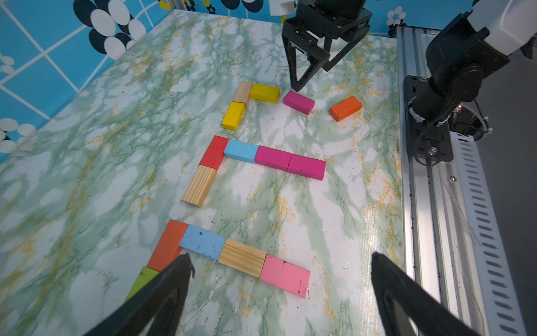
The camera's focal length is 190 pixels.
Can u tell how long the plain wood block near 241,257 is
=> 5.9cm
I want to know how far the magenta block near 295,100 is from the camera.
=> 38.8cm
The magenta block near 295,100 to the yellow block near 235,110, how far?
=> 12.3cm
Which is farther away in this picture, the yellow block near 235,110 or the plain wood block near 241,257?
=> The yellow block
